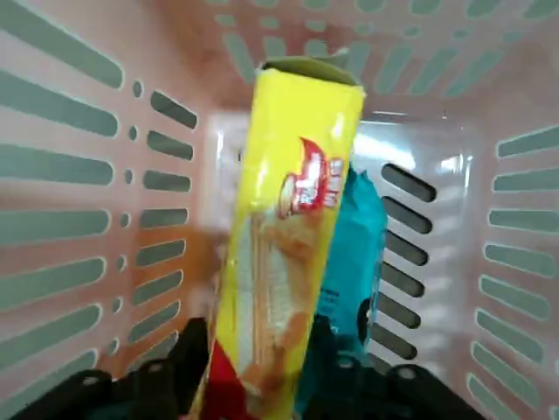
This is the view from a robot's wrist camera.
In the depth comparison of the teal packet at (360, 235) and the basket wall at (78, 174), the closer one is the basket wall.
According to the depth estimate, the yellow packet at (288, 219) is 4 inches from the camera.
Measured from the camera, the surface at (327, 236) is 4 inches away.
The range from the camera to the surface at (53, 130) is 3 inches.
